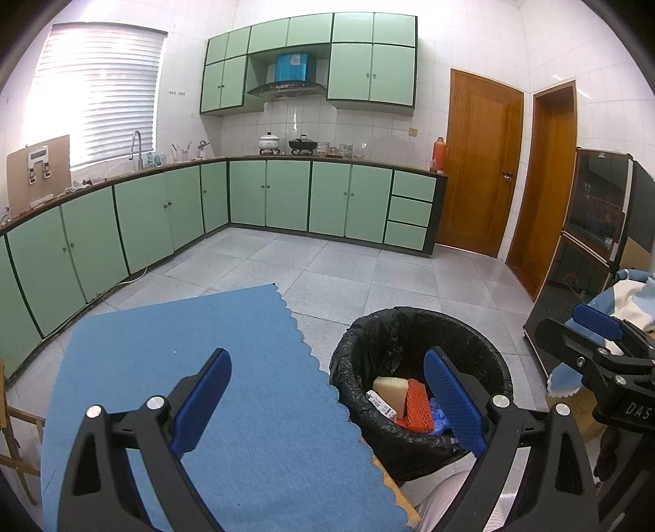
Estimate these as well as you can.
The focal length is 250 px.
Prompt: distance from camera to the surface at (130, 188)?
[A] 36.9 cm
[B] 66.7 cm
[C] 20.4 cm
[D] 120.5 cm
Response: [D] 120.5 cm

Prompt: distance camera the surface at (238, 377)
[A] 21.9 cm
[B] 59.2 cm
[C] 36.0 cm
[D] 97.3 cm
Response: [C] 36.0 cm

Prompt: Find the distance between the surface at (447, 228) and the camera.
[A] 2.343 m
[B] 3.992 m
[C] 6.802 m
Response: [A] 2.343 m

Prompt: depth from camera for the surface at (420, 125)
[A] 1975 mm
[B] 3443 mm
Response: [A] 1975 mm

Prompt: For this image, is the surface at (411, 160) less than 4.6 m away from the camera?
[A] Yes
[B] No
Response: [A] Yes

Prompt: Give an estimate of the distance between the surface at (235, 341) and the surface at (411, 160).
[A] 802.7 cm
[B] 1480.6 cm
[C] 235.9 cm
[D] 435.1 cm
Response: [C] 235.9 cm

